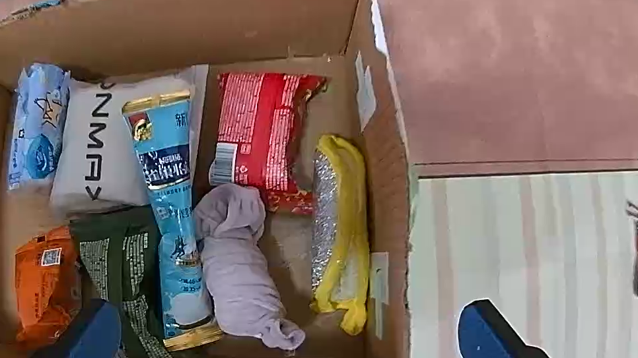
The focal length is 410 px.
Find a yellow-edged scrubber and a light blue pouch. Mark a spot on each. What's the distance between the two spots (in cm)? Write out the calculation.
Yellow-edged scrubber: at (341, 227), depth: about 24.5 cm
Light blue pouch: at (170, 200), depth: about 23.8 cm
Offset in the image plane: about 10.5 cm
Depth offset = 24.5 - 23.8 = 0.7 cm
Straight-line distance = sqrt(offset in the image plane^2 + depth offset^2) = sqrt(10.5^2 + 0.7^2) = 10.5 cm
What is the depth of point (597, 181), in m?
0.303
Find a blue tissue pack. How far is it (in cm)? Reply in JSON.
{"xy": [37, 134], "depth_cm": 25.6}
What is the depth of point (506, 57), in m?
0.327
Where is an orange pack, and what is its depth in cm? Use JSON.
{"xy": [47, 279], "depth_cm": 25.3}
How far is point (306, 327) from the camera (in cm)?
28.4
